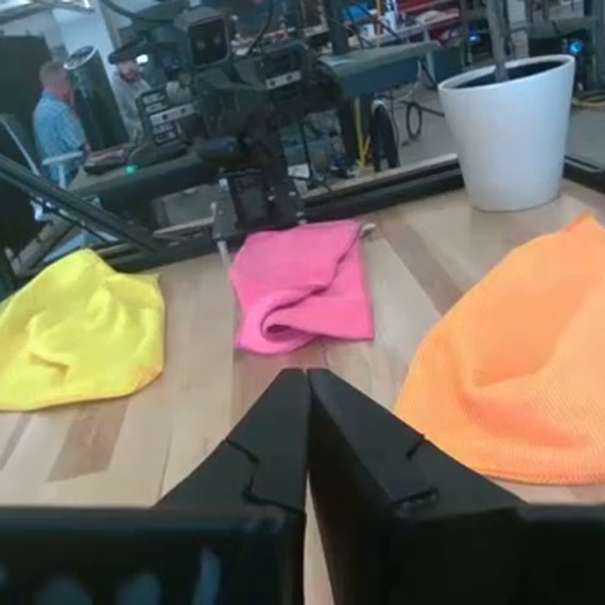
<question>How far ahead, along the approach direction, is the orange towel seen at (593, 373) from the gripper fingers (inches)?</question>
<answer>Around 6.7 inches forward.</answer>
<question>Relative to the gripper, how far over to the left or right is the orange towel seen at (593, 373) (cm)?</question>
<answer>Should be 17.0 centimetres to the right.</answer>
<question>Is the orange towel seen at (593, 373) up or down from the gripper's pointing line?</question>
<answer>Go down.</answer>
